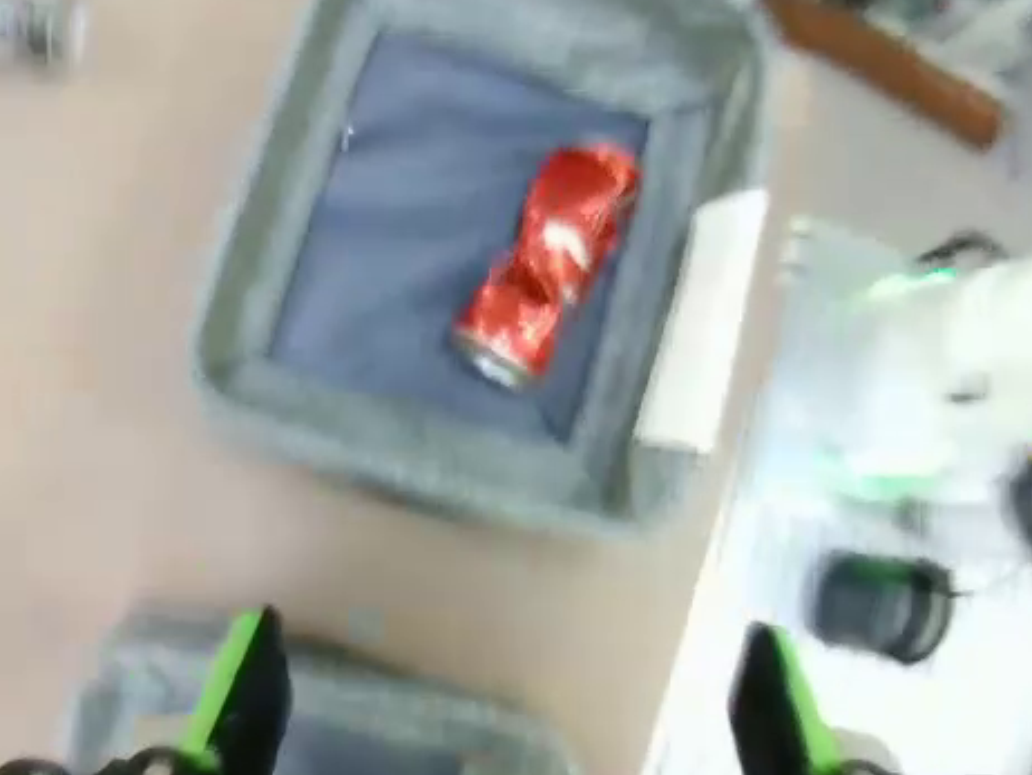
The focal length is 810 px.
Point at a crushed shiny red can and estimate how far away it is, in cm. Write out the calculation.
Location: (586, 184)
Opposite edges: (485, 376), (612, 145)
Apparent size = sqrt((612 - 485)**2 + (376 - 145)**2) = 264 px
Actual size ~ 13.3 cm
Distance from the camera = focal length * actual size / apparent size = 810 * 13.3 / 264 = 40.8 cm
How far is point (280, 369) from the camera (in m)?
0.400
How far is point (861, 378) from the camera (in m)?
0.533
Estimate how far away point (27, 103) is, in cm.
39.9
